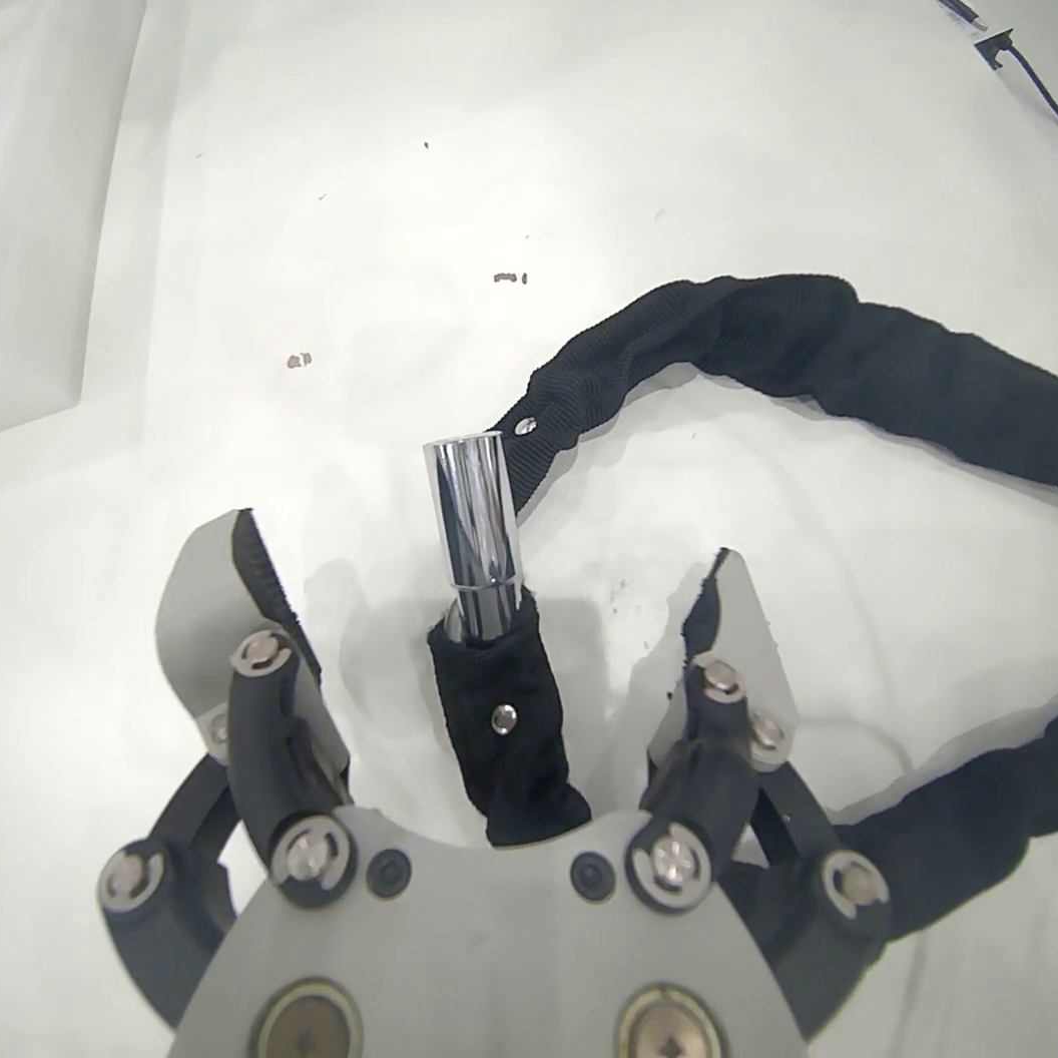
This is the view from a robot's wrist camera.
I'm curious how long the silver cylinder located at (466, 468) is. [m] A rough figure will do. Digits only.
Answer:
0.05
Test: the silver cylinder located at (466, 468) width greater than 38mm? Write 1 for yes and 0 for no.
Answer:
0
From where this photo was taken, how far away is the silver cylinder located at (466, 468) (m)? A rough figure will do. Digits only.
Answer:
0.11
